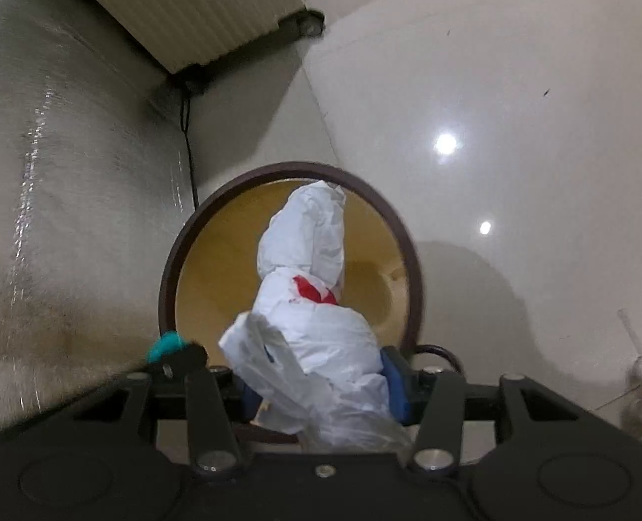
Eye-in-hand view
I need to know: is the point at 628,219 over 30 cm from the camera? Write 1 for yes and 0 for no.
1
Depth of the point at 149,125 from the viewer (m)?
The camera is separated from the point at 149,125 by 0.598 m.
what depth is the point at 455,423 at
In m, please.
The point at 455,423 appears at a camera distance of 0.067 m.
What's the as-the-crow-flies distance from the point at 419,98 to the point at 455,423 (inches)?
The vector from the point at 419,98 to the point at 455,423 has a length of 25.0 in.
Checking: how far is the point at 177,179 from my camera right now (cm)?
The point at 177,179 is at a depth of 63.0 cm.
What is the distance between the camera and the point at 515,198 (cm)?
In camera coordinates, the point at 515,198 has a depth of 50.3 cm.
